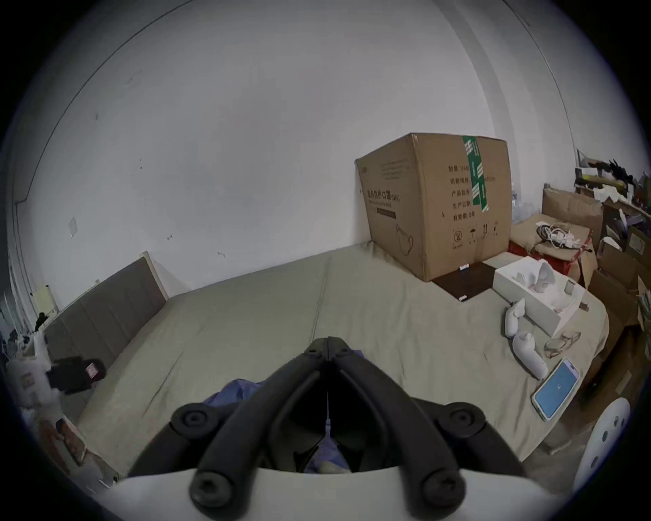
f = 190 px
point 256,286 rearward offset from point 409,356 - 55.6 centimetres.
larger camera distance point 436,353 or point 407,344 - Point 407,344.
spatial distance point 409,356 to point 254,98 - 135.7 centimetres.
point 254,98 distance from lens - 79.5 centimetres.
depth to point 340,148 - 97.4 centimetres.
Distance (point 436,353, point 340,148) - 106.4 centimetres.
